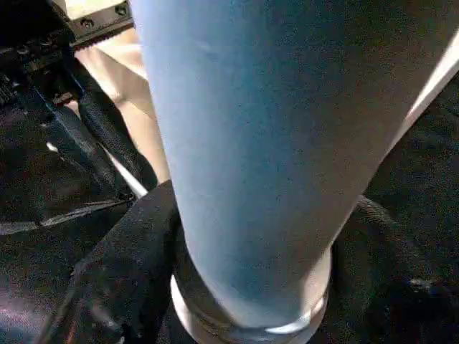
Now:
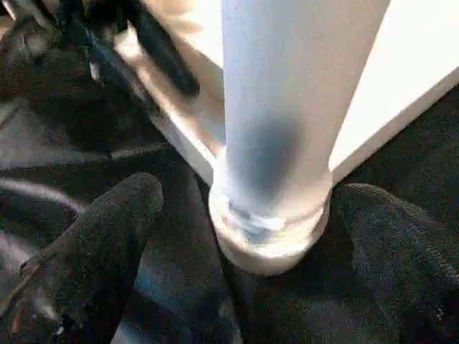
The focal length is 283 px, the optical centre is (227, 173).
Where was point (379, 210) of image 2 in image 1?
on the gripper
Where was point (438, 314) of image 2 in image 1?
on the gripper
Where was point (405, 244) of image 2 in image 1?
on the gripper
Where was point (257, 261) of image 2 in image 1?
out of view
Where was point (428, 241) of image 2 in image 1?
on the gripper
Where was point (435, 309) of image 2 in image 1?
on the gripper
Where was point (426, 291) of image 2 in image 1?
on the gripper
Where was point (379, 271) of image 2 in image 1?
on the gripper
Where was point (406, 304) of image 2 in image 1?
on the gripper
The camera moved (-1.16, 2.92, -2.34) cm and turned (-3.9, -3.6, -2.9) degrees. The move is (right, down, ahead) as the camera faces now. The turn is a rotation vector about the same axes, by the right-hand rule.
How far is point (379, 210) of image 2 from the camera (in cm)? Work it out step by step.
Match in image 1: it moves with the camera, so can't triangulate
Depth by eye ≈ 8.7 cm
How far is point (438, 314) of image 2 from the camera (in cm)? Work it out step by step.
Match in image 1: it moves with the camera, so can't triangulate
Depth by eye ≈ 6.2 cm
